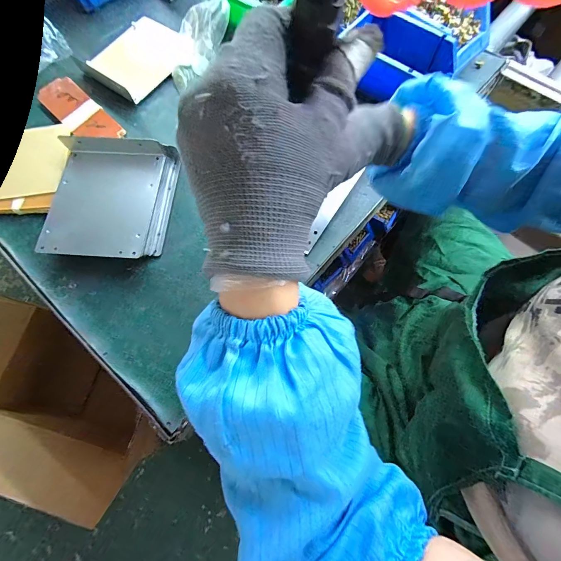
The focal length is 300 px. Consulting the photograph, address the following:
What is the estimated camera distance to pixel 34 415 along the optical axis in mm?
862

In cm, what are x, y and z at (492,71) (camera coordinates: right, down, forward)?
(34.5, -34.0, 48.4)

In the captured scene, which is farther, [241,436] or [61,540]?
[61,540]

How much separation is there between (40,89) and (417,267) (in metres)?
0.704

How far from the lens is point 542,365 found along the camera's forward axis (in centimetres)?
19.6

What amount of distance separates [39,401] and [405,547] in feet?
3.609

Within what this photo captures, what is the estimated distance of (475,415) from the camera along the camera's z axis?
0.201 metres

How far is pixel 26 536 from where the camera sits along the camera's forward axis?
885mm

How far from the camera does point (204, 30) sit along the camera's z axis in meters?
0.461

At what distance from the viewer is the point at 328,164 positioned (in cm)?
14.2

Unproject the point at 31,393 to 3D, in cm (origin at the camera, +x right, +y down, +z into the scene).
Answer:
(-73.9, 33.7, 88.5)

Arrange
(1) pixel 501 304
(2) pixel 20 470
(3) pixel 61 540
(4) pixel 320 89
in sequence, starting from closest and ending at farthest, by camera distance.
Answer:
(4) pixel 320 89 → (1) pixel 501 304 → (2) pixel 20 470 → (3) pixel 61 540

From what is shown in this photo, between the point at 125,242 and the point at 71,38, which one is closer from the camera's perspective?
the point at 125,242

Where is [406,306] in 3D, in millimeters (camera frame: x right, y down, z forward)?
(211, 43, 501)

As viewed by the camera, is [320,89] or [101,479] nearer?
[320,89]

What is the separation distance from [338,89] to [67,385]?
1166 mm

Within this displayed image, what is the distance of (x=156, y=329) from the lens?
0.379m

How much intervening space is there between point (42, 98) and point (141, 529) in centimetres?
119.1

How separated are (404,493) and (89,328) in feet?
1.236

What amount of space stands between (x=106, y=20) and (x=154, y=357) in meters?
0.621

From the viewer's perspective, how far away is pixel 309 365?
141mm

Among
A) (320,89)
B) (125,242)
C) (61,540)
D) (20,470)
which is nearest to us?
(320,89)

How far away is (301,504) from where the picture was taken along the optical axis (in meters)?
0.151
